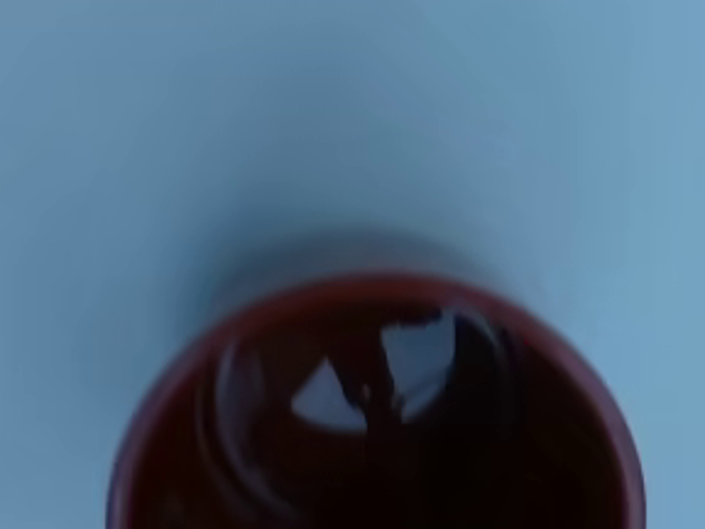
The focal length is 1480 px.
Camera distance of the cup at (375,510)?
1. 29.9 centimetres
2. 18.2 centimetres
1
For this image, determine the depth of pixel (216,439).
1. 57.5 centimetres
2. 221.4 centimetres
3. 29.3 centimetres
4. 112.9 centimetres
3
Tell me if pixel (466,478) is nearer to the camera than 21 centimetres.
1. No
2. Yes
1
distance pixel (312,344) and the cup at (375,510)
1. 6.7 centimetres
2. 12.4 centimetres
3. 1.9 centimetres
4. 3.6 centimetres
4
What's the range from the camera to pixel (236,99)?
1. 20.0 centimetres
2. 29.4 centimetres
2
How far from the camera would you say pixel (627,25) is?
1. 29.3 centimetres
2. 13.5 centimetres
3. 6.2 centimetres
4. 2.8 centimetres
1
